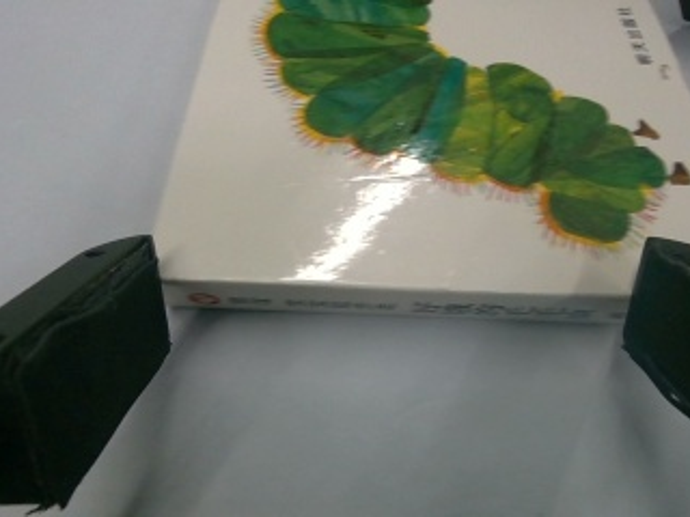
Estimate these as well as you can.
Operator: Tell me how far into the scene the picture book near (384, 203) sits, measured from the camera.
a) 38mm
b) 93mm
c) 59mm
d) 24mm
Robot: b
Operator: Which one is more in the foreground, point (42, 132) or point (447, 76)?
a) point (447, 76)
b) point (42, 132)
Robot: a
Operator: the depth at point (106, 352)?
a) 182mm
b) 43mm
c) 70mm
d) 113mm
Robot: c
Operator: Figure out whether point (324, 171) or point (117, 132) is nearer the camera.
a) point (324, 171)
b) point (117, 132)
Robot: a
Operator: What is the direct line distance between the picture book near (384, 203) and point (42, 132)?
a) 164mm
b) 101mm
c) 268mm
d) 437mm
Robot: b
Operator: distance camera point (83, 233)
a) 117mm
b) 53mm
c) 256mm
d) 24mm
Robot: a
Operator: What's the depth to point (346, 384)?
a) 100mm
b) 213mm
c) 452mm
Robot: a
Operator: Work out how far point (447, 76) is from point (346, 384).
a) 106mm
b) 75mm
c) 213mm
d) 150mm
Robot: b
